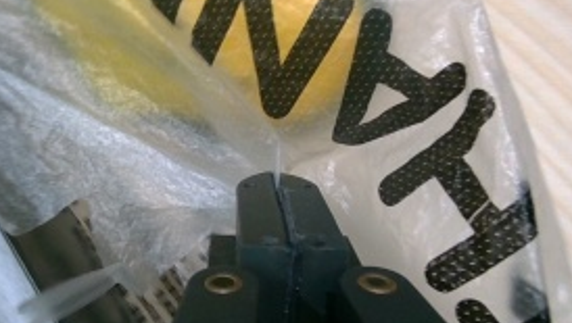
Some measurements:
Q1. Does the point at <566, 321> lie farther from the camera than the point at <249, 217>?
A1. Yep

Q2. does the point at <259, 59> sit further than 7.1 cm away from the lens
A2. Yep

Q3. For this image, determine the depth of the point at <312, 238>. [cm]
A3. 8

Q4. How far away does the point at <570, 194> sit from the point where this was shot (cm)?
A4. 16

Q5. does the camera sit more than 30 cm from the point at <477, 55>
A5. Nope

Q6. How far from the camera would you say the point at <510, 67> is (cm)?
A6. 17

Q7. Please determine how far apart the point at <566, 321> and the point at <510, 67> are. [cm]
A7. 9

